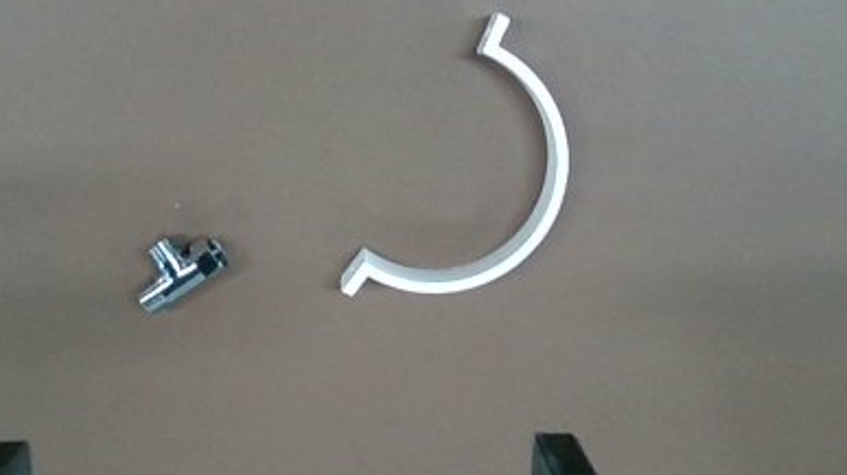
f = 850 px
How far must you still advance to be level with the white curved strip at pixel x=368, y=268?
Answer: 0.358 metres
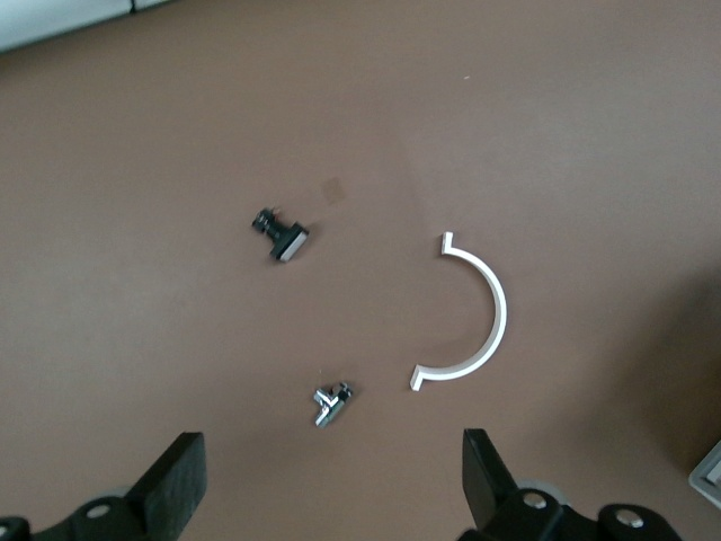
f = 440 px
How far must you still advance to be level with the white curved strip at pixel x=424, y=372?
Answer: 0.357 metres
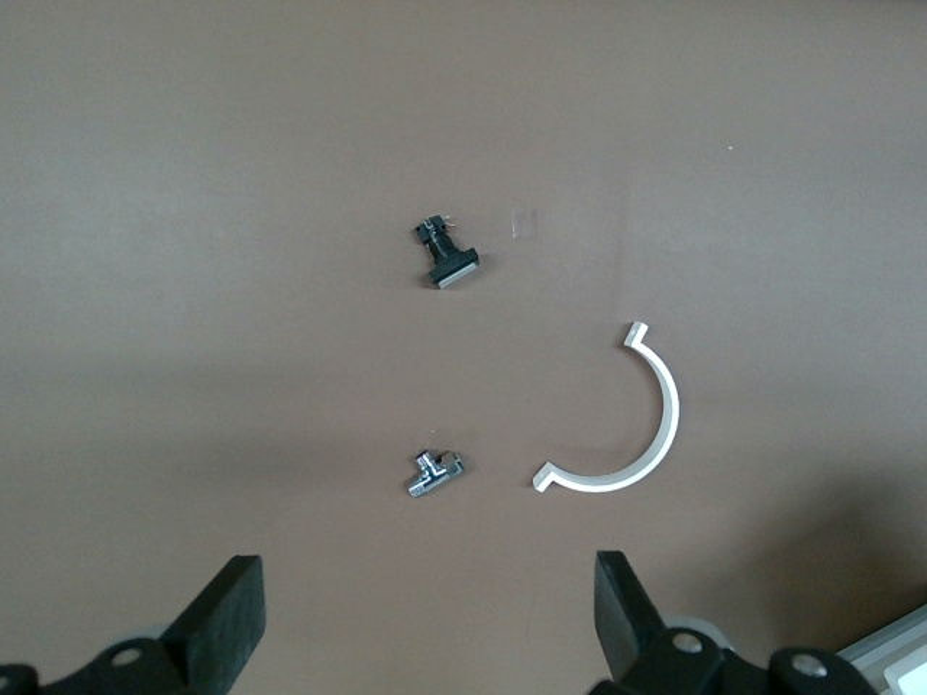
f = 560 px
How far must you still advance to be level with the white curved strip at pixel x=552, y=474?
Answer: 0.387 metres
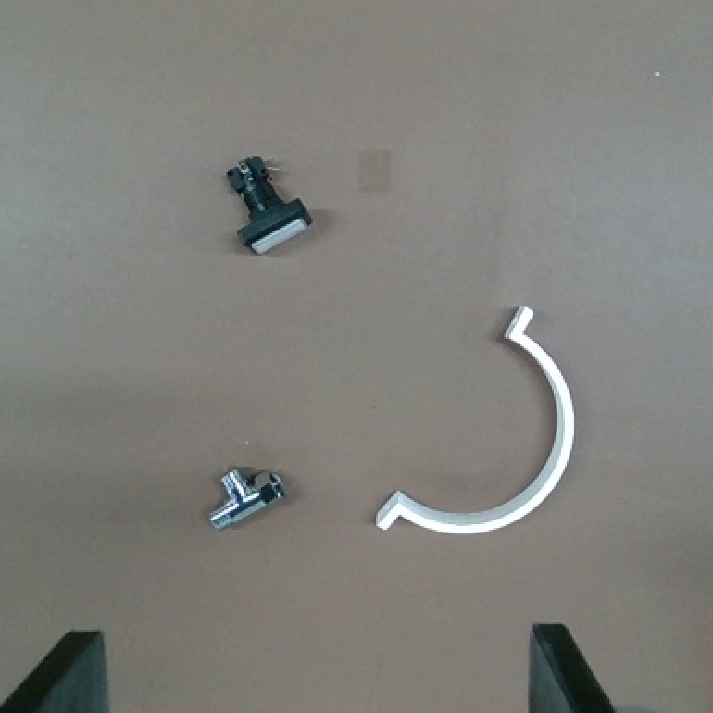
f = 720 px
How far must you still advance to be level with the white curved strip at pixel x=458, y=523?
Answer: 0.369 metres
